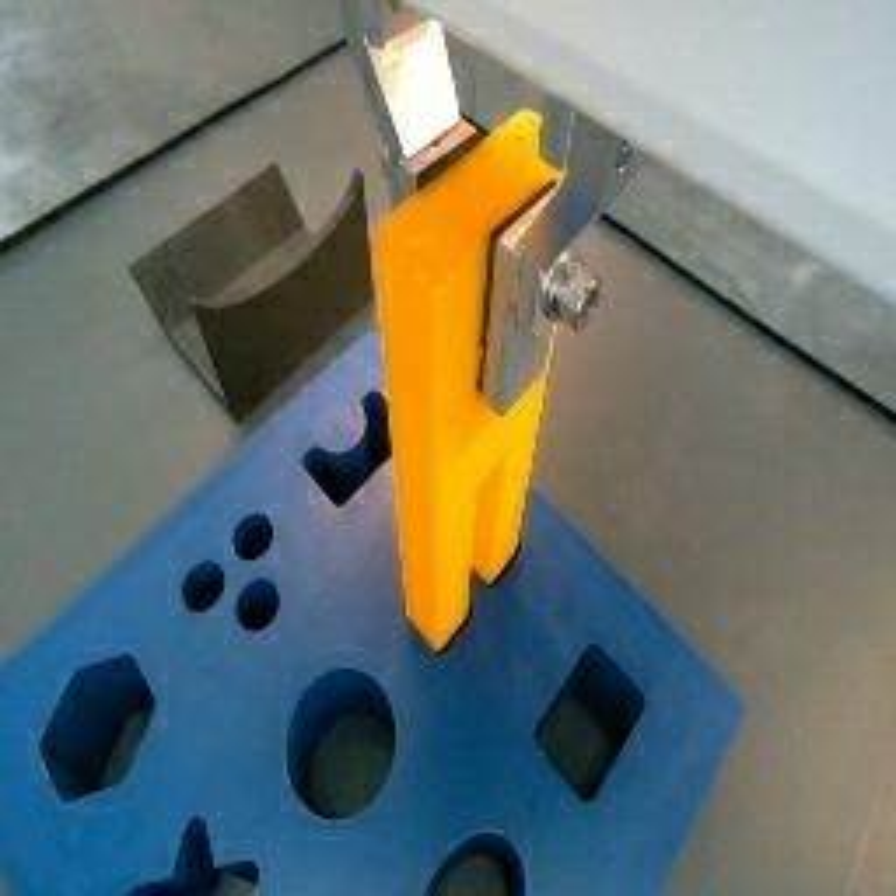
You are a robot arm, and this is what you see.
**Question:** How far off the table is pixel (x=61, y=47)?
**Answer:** Its height is 7.1 centimetres.

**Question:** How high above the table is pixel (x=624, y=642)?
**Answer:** It's 5.0 centimetres up.

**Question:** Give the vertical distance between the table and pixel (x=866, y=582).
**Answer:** Its height is 0.0 centimetres.

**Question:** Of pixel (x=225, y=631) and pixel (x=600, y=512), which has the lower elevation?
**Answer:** Pixel (x=600, y=512) is lower.

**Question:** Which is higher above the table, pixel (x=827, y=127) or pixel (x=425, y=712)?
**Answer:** It's pixel (x=827, y=127).

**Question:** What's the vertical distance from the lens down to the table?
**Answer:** The camera is at 27.3 centimetres.

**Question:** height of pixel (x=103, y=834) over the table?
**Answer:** Its height is 5.0 centimetres.

